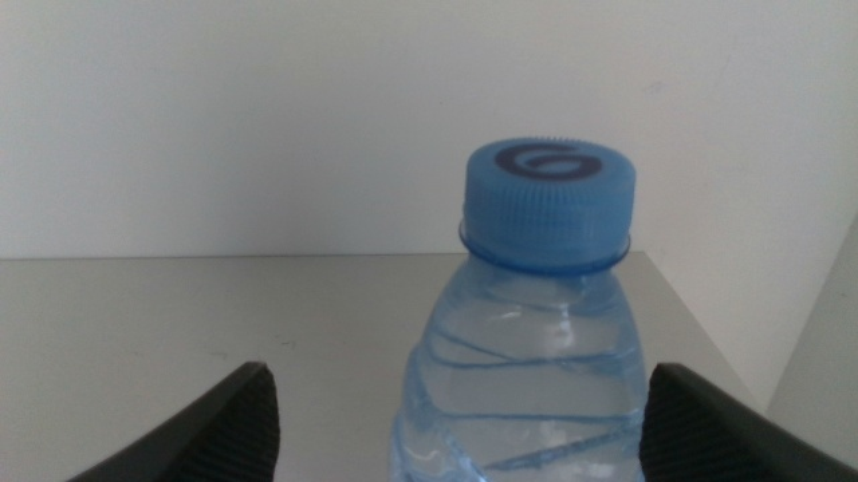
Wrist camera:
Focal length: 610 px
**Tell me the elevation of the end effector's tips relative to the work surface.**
I'd estimate 0.121 m.

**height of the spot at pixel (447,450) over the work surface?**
It's 0.000 m up.

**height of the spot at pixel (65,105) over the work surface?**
It's 0.092 m up.

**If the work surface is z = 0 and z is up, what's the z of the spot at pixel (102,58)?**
It's 0.118 m up.

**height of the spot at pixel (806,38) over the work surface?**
It's 0.145 m up.

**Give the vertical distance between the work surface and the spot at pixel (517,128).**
It's 0.087 m up.

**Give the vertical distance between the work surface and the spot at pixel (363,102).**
Its height is 0.100 m.

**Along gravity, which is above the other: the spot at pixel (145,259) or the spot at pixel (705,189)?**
The spot at pixel (705,189) is higher.

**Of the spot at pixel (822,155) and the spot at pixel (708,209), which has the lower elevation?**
The spot at pixel (708,209) is lower.

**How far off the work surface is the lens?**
The camera is at 0.208 m.

